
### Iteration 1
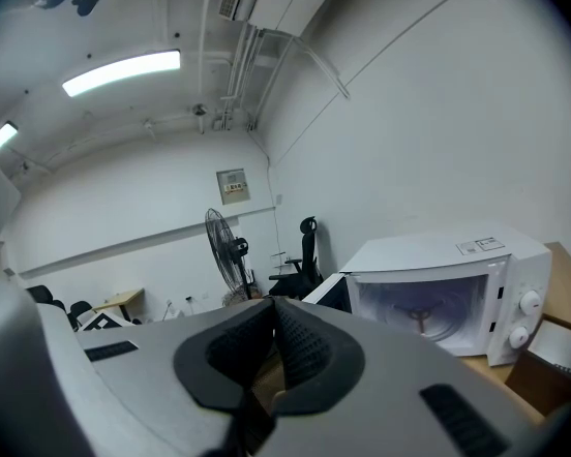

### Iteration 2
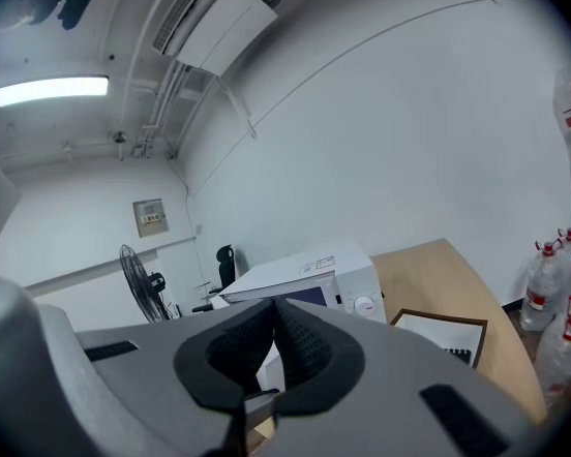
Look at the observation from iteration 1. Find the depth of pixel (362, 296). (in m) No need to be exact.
The depth of pixel (362, 296) is 0.5 m.
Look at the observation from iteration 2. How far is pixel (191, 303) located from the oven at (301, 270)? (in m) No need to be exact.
Pixel (191, 303) and the oven at (301, 270) are 2.7 m apart.
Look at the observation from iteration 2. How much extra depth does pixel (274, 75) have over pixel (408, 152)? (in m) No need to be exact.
Seen from the camera, pixel (274, 75) lies further off than pixel (408, 152) by about 0.3 m.
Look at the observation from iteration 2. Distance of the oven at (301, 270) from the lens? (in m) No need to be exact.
The oven at (301, 270) appears at a camera distance of 0.4 m.
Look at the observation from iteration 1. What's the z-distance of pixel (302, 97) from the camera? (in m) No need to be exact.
The depth of pixel (302, 97) is 1.5 m.
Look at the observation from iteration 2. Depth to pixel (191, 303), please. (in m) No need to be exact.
The estimated depth of pixel (191, 303) from the camera is 2.3 m.
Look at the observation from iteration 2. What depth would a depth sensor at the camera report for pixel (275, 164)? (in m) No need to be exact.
Pixel (275, 164) sits 1.4 m from the camera.
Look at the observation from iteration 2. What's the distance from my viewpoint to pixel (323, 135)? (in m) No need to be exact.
The depth of pixel (323, 135) is 1.1 m.
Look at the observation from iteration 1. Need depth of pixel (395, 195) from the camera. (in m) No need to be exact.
The depth of pixel (395, 195) is 1.1 m.
